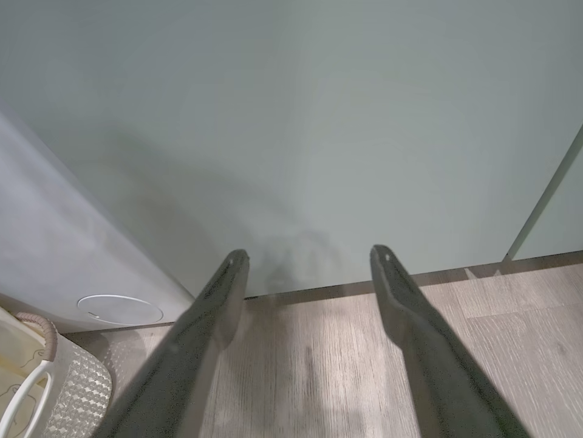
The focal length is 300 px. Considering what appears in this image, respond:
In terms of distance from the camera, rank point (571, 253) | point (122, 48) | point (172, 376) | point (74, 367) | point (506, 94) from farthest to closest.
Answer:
point (571, 253)
point (74, 367)
point (506, 94)
point (122, 48)
point (172, 376)

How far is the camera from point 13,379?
1.362ft

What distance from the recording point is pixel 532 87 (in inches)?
7.64

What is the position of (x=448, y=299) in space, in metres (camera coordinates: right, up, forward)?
(0.248, -0.128, 0.451)

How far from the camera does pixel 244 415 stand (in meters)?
0.395

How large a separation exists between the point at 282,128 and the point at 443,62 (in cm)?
11.4

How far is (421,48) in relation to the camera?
0.570 feet

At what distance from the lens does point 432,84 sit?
192mm

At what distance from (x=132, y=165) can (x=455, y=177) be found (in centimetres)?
27.2

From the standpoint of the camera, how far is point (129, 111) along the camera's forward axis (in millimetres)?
197

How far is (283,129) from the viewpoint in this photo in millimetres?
214

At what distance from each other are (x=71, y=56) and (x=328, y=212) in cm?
21.7

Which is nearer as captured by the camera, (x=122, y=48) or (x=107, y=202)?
(x=122, y=48)

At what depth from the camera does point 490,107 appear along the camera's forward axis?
0.206m

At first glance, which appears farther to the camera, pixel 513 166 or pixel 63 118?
pixel 513 166

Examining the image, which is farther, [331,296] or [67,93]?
[331,296]

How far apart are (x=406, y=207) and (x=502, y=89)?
0.127 meters

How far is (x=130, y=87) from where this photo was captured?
0.608ft

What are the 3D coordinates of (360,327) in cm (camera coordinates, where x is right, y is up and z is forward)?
(10.4, -16.6, 44.5)

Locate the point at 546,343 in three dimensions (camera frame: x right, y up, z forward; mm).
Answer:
(357, -175, 380)

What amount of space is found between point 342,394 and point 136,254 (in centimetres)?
31.4

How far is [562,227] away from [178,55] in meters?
0.436

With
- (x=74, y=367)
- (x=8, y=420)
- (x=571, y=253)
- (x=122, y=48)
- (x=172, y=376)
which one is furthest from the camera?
(x=571, y=253)
